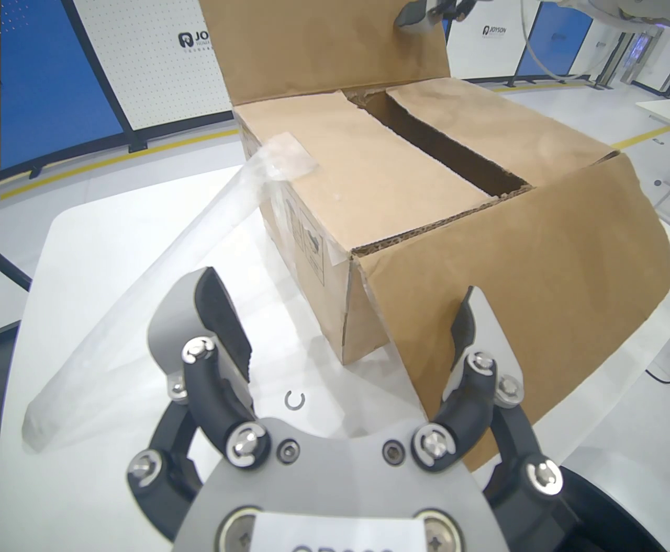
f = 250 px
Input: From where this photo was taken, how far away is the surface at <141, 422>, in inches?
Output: 8.5 in
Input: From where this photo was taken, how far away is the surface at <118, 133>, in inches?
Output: 69.4 in
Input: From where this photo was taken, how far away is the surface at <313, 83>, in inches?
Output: 10.8 in
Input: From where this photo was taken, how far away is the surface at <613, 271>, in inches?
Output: 6.6 in
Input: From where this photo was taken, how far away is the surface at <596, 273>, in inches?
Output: 6.3 in
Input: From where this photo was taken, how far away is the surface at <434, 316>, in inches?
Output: 4.9 in
